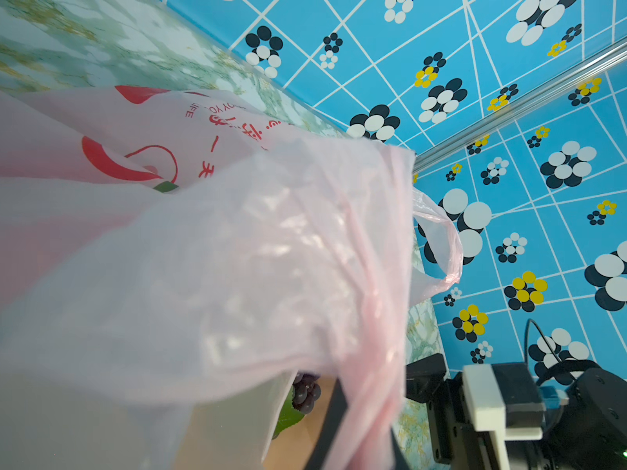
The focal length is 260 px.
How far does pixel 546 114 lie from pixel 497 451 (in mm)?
773

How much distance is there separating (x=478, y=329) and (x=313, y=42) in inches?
29.99

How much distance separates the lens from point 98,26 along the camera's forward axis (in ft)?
1.097

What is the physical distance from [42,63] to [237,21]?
0.924 ft

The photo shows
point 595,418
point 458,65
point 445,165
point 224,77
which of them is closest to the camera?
point 595,418

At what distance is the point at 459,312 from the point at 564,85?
2.041 feet

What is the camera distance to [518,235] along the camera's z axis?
2.040ft

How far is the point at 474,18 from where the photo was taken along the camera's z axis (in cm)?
45.3

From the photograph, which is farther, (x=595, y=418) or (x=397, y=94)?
(x=397, y=94)

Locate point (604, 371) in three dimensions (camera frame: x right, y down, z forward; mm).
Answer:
(256, 114, 202)

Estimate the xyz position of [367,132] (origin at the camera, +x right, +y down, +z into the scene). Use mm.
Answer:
(157, -273, 714)

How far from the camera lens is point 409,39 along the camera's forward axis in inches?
19.25

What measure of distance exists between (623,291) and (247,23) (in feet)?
2.926

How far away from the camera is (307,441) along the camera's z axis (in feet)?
1.042

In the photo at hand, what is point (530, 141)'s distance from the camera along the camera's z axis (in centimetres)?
62.1

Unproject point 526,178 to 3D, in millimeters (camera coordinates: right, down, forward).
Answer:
(568, -141, 620)

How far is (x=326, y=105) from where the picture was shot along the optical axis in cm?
62.4

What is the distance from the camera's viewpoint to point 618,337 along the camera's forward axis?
1.540 feet

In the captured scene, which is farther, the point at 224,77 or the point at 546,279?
the point at 546,279

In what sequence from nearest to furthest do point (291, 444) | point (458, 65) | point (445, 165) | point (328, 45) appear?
point (291, 444) → point (328, 45) → point (458, 65) → point (445, 165)

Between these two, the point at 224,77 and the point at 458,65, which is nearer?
the point at 224,77

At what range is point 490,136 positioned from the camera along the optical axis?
0.697 m

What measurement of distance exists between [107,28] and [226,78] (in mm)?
146
